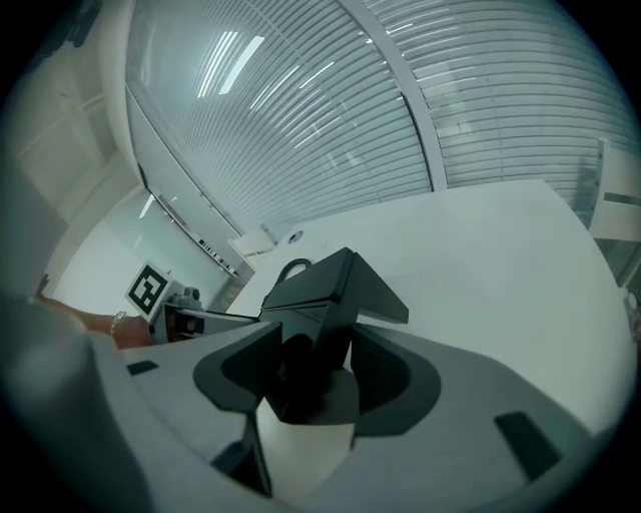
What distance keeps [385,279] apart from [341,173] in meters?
0.34

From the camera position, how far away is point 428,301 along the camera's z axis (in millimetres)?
165

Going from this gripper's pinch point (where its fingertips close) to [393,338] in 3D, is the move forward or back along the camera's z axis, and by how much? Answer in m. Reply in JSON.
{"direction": "back", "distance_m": 0.033}

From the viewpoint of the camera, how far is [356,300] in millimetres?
108

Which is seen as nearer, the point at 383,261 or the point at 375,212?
the point at 383,261

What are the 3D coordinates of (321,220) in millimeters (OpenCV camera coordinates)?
(-1, -110, 509)

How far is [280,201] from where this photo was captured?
23.84 inches

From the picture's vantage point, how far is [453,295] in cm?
15.0

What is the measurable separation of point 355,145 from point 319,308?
1.323 ft

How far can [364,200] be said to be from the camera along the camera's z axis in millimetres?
451

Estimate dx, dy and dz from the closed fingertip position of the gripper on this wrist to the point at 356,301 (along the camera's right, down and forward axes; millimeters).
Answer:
(33, -17, 1)

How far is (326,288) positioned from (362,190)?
15.82 inches

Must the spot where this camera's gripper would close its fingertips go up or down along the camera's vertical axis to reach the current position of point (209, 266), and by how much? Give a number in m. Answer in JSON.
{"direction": "down", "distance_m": 0.185}

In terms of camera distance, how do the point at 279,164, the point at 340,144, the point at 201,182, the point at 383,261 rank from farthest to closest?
1. the point at 201,182
2. the point at 279,164
3. the point at 340,144
4. the point at 383,261

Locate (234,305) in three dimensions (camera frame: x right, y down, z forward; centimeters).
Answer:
(-26.9, 16.2, 42.1)

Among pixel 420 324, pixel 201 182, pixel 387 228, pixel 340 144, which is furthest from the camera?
pixel 201 182

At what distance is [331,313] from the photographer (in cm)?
9.8

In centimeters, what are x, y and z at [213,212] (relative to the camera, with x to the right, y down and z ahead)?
(-73.8, -27.6, 89.5)

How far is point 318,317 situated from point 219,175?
0.84m

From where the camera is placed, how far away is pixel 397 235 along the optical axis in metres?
0.28

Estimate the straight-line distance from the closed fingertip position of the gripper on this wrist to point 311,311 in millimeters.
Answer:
10

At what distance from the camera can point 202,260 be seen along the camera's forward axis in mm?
2316

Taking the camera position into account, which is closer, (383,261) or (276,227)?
(383,261)

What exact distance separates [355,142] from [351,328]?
1.355ft

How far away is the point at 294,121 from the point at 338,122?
0.412ft

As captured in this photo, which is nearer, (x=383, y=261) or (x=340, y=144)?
(x=383, y=261)

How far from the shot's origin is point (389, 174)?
1.175 feet
